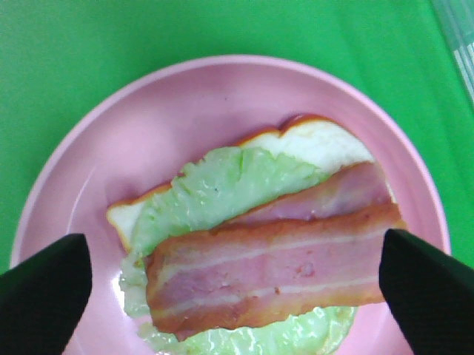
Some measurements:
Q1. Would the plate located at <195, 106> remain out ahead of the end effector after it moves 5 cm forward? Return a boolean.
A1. True

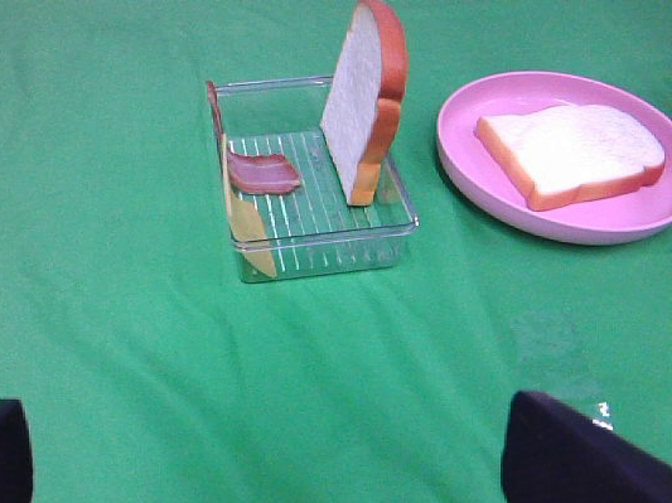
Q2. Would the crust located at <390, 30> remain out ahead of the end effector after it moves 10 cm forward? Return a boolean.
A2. True

